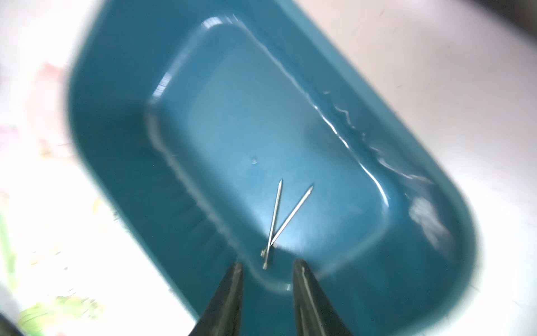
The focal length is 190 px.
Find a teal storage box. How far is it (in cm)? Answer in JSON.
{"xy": [110, 130], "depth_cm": 15.5}
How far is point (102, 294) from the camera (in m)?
0.256
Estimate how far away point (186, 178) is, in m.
0.188
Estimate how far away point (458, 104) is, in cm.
12.8
